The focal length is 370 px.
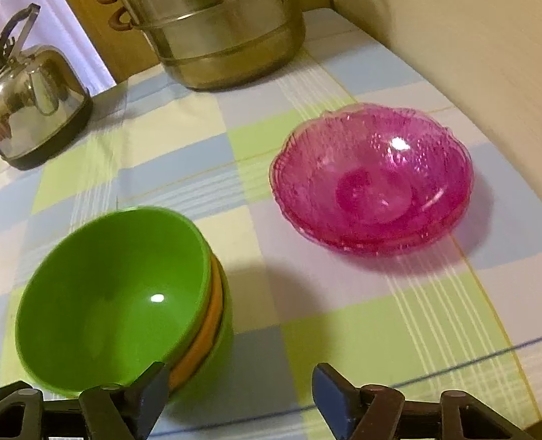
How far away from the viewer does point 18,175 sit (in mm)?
627

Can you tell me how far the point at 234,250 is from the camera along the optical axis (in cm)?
36.6

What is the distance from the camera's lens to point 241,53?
1.710ft

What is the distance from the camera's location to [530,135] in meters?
0.31

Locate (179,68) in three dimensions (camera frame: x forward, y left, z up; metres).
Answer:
(0.557, 0.141, 0.249)

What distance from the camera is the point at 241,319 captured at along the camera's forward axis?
315 millimetres

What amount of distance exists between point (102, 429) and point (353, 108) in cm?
38.0

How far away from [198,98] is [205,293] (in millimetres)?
453

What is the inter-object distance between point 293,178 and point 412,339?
0.18 meters

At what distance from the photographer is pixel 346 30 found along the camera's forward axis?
0.63 metres

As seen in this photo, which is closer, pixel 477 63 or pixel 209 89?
pixel 477 63

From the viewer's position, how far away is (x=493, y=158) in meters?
0.36

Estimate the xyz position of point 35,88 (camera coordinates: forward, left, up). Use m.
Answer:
(0.507, 0.383, 0.239)

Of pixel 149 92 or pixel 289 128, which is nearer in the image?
pixel 289 128

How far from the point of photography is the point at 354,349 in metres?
0.27

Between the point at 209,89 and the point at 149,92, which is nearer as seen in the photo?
the point at 209,89

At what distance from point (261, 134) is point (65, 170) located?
35.5 cm
